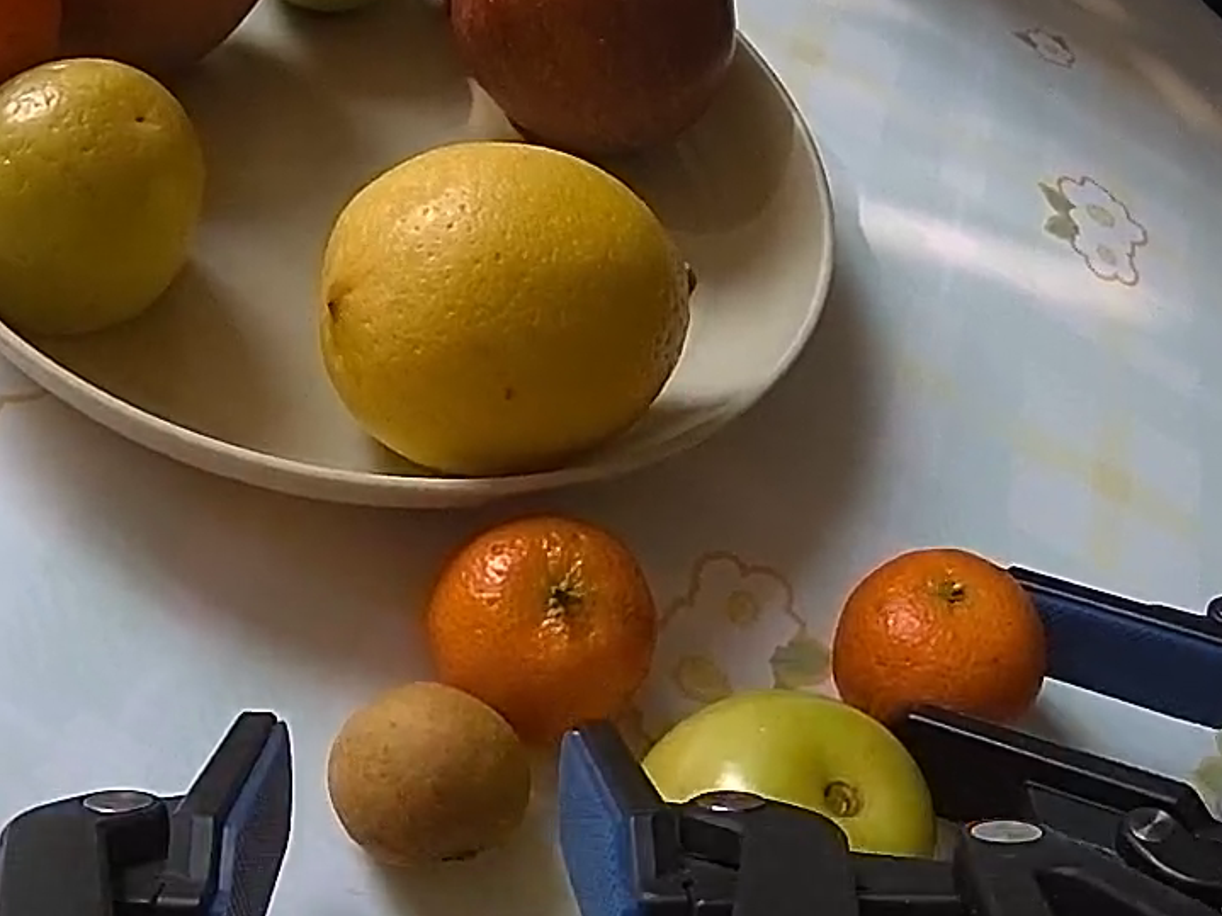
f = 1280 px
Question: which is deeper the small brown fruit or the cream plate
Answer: The cream plate.

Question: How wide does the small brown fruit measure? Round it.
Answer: About 3 cm.

